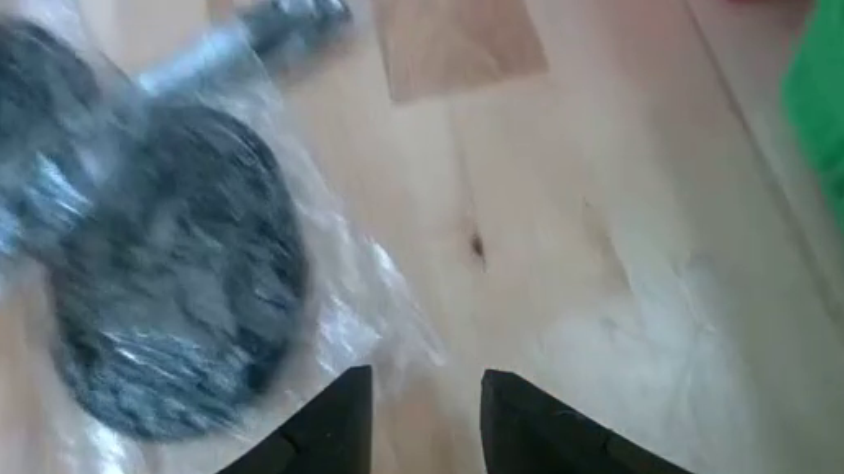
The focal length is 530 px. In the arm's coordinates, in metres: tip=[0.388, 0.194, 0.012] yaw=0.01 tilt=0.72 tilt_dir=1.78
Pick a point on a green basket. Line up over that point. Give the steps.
Green basket: pixel (843, 77)
Where the gripper would land: (433, 402)
Gap right in the picture ≈ 0.092 m
Gap up in the picture ≈ 0.064 m
Picture right, in the arm's axes = (cos(yaw), sin(yaw)) = (cos(0.01), sin(0.01)) = (1.000, 0.010)
Picture up, in the arm's axes = (-sin(yaw), cos(yaw)) = (-0.010, 1.000)
Move = gap right × picture right + gap up × picture up = 0.092 × (1.000, 0.010) + 0.064 × (-0.010, 1.000) = (0.091, 0.065) m
Target = tip + move = (0.388, 0.194) + (0.091, 0.065) = (0.479, 0.259) m
Length of the move = √(0.091² + 0.065²) = 0.112 m
Lined up before moving (within 0.02 m)? 0.112 ≥ 0.02, so no
